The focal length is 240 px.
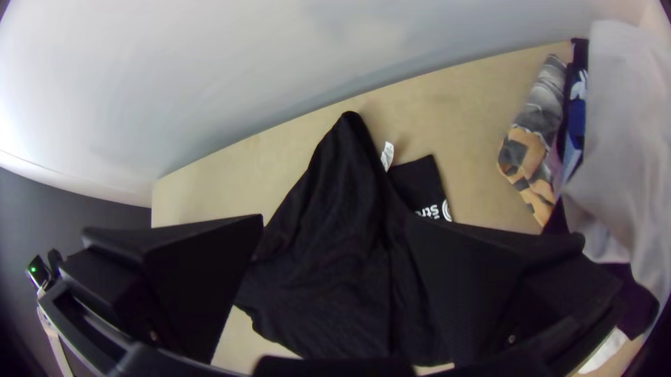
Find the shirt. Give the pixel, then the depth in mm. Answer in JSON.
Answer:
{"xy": [328, 265], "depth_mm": 252}

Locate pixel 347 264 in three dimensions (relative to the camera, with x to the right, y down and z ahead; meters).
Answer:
(0.013, 0.115, 0.247)

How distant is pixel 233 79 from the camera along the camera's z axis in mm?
315

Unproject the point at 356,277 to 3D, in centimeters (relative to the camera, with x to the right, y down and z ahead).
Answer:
(2.2, 12.8, 23.9)

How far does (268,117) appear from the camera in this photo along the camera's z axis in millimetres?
423

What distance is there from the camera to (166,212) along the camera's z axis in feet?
1.830

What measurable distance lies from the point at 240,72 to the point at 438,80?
0.262m

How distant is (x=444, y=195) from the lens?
0.732ft

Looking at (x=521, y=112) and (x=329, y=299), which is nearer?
(x=521, y=112)

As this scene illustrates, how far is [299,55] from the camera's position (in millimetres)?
290

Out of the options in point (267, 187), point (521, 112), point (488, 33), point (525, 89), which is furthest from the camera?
point (267, 187)

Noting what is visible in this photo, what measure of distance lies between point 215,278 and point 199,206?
47.1cm

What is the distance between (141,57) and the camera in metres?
0.221

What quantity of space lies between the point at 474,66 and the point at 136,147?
0.698m

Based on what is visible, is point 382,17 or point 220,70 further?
point 220,70

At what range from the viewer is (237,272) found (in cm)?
7.9

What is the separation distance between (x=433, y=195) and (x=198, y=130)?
0.441m

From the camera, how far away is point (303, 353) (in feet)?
0.765
